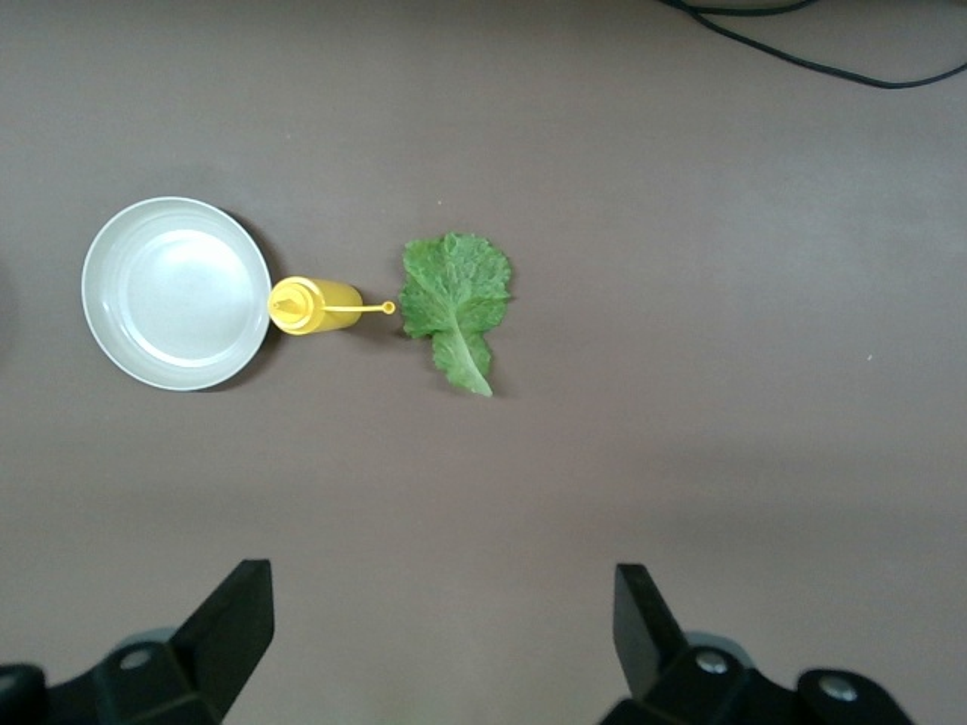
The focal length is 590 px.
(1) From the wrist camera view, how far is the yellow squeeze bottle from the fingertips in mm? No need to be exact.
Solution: 350 mm
